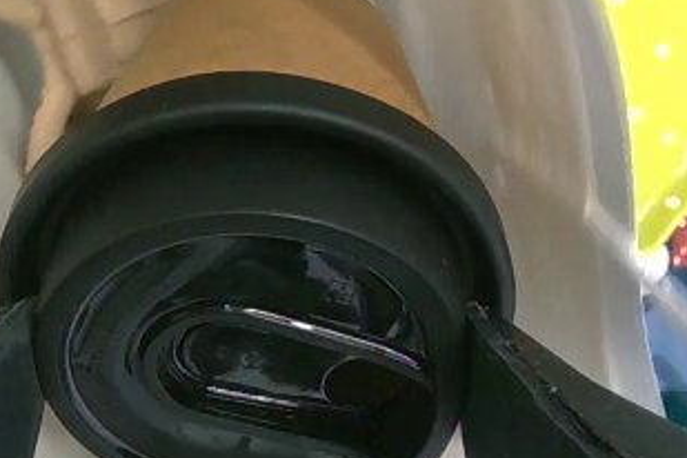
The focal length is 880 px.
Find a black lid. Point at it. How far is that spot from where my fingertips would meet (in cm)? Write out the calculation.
Where the fingertips would meet: at (248, 326), depth ≈ 14.9 cm
Black lid: at (254, 254), depth ≈ 12.7 cm
Forward = object depth − fingertip depth = 12.7 − 14.9 = -2.2 cm
Right of the fingertips ≈ 0.2 cm
Down from the fingertips ≈ -1.3 cm
Straight-line distance = √(forward² + right² + down²) = √((-2.2)² + 0.2² + (-1.3)²) = 2.6 cm
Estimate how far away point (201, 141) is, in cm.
12.7
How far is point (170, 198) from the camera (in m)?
0.12
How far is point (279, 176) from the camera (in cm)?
12.2
